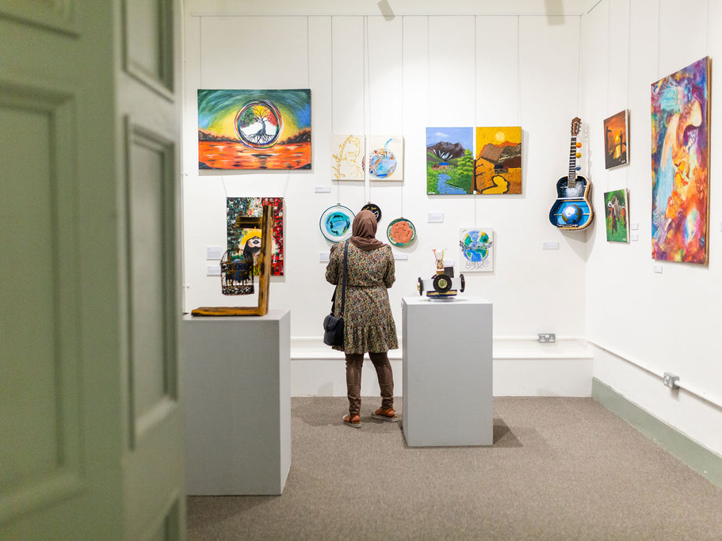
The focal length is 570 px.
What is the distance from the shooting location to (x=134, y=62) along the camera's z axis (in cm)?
104

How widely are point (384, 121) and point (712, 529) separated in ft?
13.9

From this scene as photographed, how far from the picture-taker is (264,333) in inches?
128

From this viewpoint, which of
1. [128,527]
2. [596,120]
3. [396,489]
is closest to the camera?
[128,527]

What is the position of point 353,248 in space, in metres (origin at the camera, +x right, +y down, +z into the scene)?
(-0.05, -0.17, 4.37)

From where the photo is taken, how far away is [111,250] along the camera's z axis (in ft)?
3.18

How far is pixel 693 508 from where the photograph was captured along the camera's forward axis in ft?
10.0

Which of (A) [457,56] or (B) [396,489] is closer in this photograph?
(B) [396,489]

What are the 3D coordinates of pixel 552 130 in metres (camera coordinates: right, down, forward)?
(1.90, -1.39, 5.61)

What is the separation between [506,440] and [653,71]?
9.73 ft

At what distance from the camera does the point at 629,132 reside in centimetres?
463

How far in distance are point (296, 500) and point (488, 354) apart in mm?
1684

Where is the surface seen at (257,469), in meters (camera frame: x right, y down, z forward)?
(-0.59, 1.15, 3.30)

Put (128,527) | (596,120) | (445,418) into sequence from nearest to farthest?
1. (128,527)
2. (445,418)
3. (596,120)

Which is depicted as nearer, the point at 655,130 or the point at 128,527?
the point at 128,527

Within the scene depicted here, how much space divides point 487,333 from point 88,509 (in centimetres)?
334

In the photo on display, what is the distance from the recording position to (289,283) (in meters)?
5.72

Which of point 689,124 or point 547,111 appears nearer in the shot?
point 689,124

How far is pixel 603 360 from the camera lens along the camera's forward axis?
5243mm

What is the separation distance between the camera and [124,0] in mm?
982

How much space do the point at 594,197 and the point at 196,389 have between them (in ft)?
13.3

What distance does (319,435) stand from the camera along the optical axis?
4.35 metres

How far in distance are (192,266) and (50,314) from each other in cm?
492
